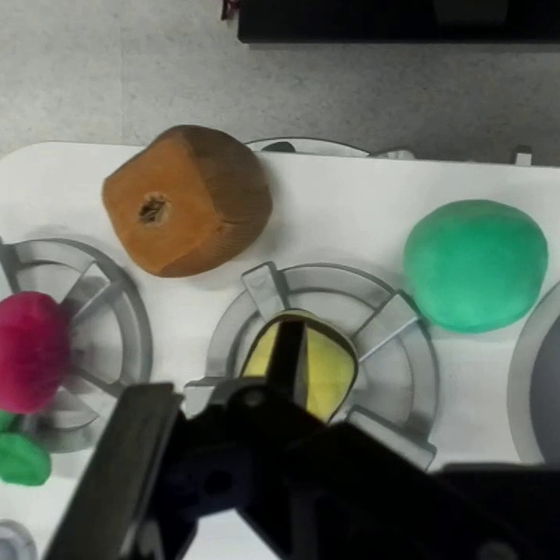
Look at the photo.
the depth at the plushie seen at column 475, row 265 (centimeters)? 25.7
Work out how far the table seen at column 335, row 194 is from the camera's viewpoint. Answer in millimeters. 324
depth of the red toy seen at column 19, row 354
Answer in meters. 0.309
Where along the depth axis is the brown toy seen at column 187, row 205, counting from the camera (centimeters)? 28.1
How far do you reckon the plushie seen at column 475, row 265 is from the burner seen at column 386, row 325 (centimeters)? 6.2
